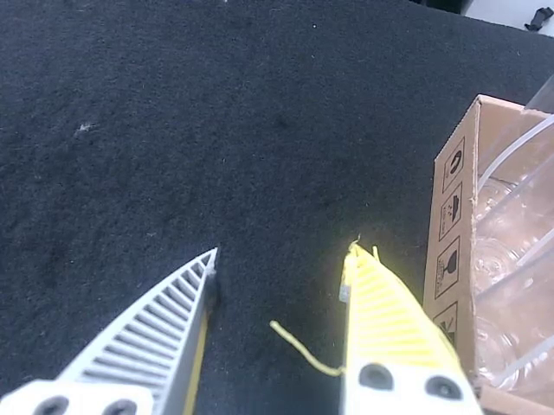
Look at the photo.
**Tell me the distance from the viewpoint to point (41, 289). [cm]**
Around 18.0 centimeters.

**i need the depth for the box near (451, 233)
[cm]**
Roughly 18.5 centimeters from the viewpoint.

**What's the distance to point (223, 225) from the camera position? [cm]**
Roughly 20.8 centimeters.

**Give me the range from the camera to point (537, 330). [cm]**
Its depth is about 18.1 centimeters.

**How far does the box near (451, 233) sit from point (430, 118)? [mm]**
Somewhere around 116 millimeters.

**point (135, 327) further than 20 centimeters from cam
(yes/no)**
no

